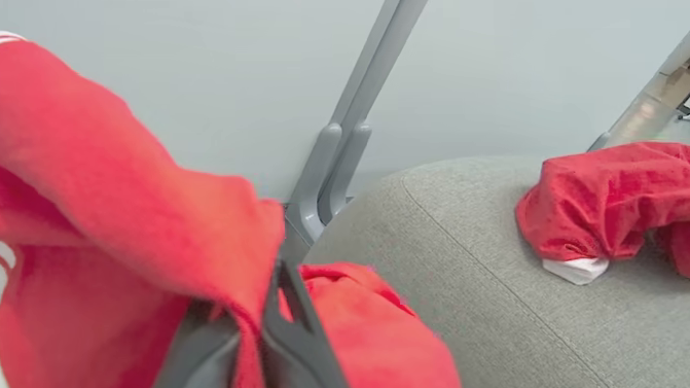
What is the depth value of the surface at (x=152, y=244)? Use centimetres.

~8.4 cm.

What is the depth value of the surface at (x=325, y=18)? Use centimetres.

~64.6 cm.

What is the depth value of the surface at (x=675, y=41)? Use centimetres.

~135.7 cm.

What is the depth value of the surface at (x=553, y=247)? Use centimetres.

~44.5 cm.

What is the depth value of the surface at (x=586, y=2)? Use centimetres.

~100.2 cm.

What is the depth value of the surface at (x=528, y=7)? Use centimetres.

~89.9 cm.

